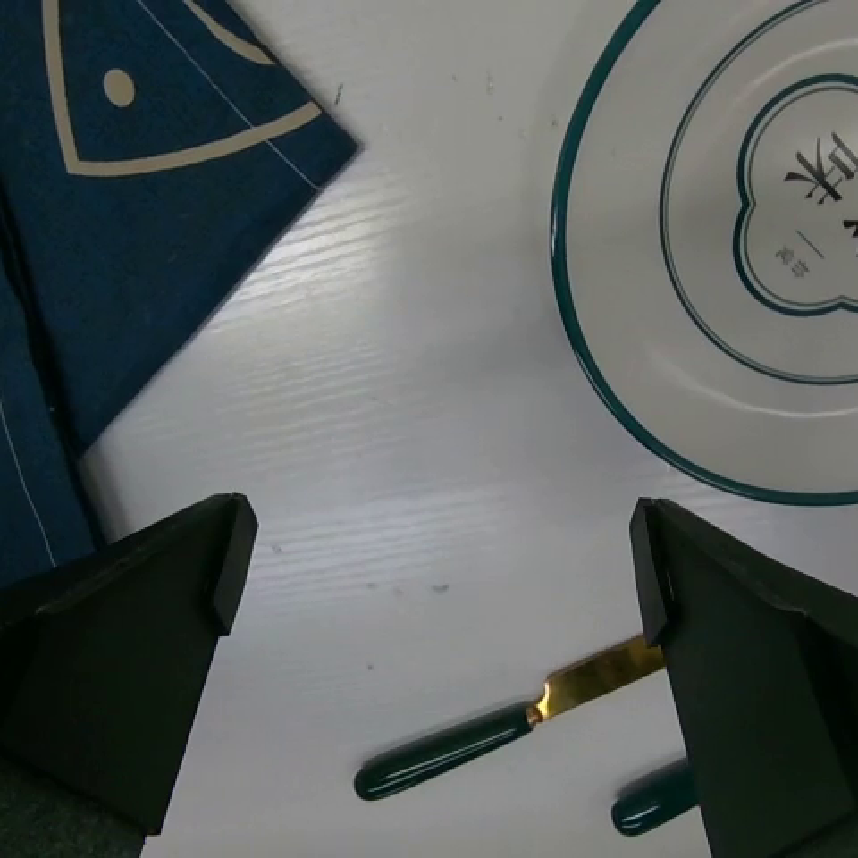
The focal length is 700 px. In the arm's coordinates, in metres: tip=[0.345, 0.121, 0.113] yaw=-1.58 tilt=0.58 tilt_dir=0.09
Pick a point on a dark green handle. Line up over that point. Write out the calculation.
Dark green handle: at (404, 767)
Going straight down, the gripper lands at: (471, 397)
Error right in the picture ≈ -0.028 m
Error up in the picture ≈ -0.157 m
Picture right, in the arm's axes = (cos(yaw), sin(yaw)) = (cos(-1.58), sin(-1.58)) = (-0.009, -1.000)
Picture up, in the arm's axes = (-sin(yaw), cos(yaw)) = (1.000, -0.009)
Move = error right × picture right + error up × picture up = -0.028 × (-0.009, -1.000) + (-0.157) × (1.000, -0.009) = (-0.157, 0.029) m
Goal = tip + move = (0.345, 0.121) + (-0.157, 0.029) = (0.188, 0.150) m
Distance to move = √((-0.157)² + 0.029²) = 0.160 m
Lined up before moving (within 0.02 m)? 0.160 ≥ 0.02, so no
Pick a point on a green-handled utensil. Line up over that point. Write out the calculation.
Green-handled utensil: at (580, 683)
Going straight down, the gripper lands at: (471, 397)
Error right in the picture ≈ 0.043 m
Error up in the picture ≈ -0.117 m
Picture right, in the arm's axes = (cos(yaw), sin(yaw)) = (cos(-1.58), sin(-1.58)) = (-0.009, -1.000)
Picture up, in the arm's axes = (-sin(yaw), cos(yaw)) = (1.000, -0.009)
Move = error right × picture right + error up × picture up = 0.043 × (-0.009, -1.000) + (-0.117) × (1.000, -0.009) = (-0.117, -0.042) m
Goal = tip + move = (0.345, 0.121) + (-0.117, -0.042) = (0.228, 0.079) m
Distance to move = √((-0.117)² + (-0.042)²) = 0.124 m
Lined up before moving (within 0.02 m)? 0.124 ≥ 0.02, so no
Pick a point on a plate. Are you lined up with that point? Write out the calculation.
Plate: at (785, 251)
Going straight down, the gripper lands at: (471, 397)
Error right in the picture ≈ 0.100 m
Error up in the picture ≈ 0.050 m
Picture right, in the arm's axes = (cos(yaw), sin(yaw)) = (cos(-1.58), sin(-1.58)) = (-0.009, -1.000)
Picture up, in the arm's axes = (-sin(yaw), cos(yaw)) = (1.000, -0.009)
Move = error right × picture right + error up × picture up = 0.100 × (-0.009, -1.000) + 0.050 × (1.000, -0.009) = (0.049, -0.100) m
Goal = tip + move = (0.345, 0.121) + (0.049, -0.100) = (0.394, 0.021) m
Distance to move = √(0.049² + (-0.100)²) = 0.111 m
Lined up (within 0.02 m)? 0.111 ≥ 0.02, so no
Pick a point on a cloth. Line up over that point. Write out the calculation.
Cloth: at (158, 147)
Going straight down, the gripper lands at: (471, 397)
Error right in the picture ≈ -0.099 m
Error up in the picture ≈ 0.081 m
Picture right, in the arm's axes = (cos(yaw), sin(yaw)) = (cos(-1.58), sin(-1.58)) = (-0.009, -1.000)
Picture up, in the arm's axes = (-sin(yaw), cos(yaw)) = (1.000, -0.009)
Move = error right × picture right + error up × picture up = -0.099 × (-0.009, -1.000) + 0.081 × (1.000, -0.009) = (0.082, 0.098) m
Goal = tip + move = (0.345, 0.121) + (0.082, 0.098) = (0.427, 0.219) m
Distance to move = √(0.082² + 0.098²) = 0.128 m
Lined up before moving (within 0.02 m)? 0.128 ≥ 0.02, so no
